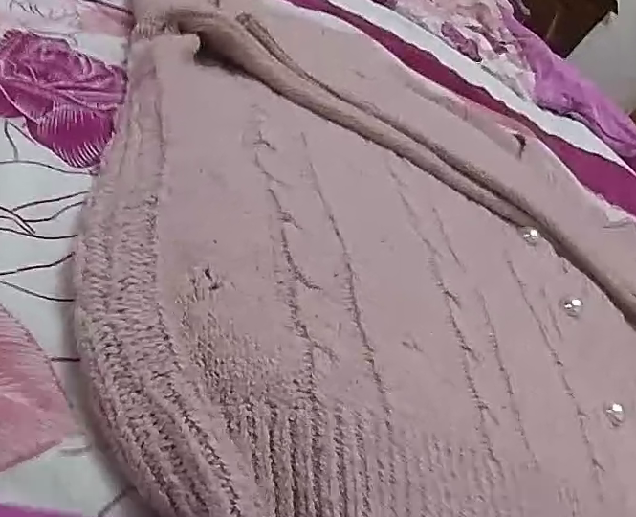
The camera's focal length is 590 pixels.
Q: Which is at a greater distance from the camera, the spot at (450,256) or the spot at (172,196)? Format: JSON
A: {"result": "spot at (450,256)"}
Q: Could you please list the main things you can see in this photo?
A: Pink knitted garment, pearl-like buttons, flower-patterned fabric
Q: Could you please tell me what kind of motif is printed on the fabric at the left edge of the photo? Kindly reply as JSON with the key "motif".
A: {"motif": "floral"}
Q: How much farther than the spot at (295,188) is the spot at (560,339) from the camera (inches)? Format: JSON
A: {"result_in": 2}
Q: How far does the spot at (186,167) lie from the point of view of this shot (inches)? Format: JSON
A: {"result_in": 7}
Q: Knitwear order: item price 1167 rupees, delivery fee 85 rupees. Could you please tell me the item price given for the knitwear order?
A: 1167 rupees
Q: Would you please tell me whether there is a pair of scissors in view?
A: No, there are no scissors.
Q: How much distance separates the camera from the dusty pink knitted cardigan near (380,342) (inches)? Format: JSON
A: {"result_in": 6}
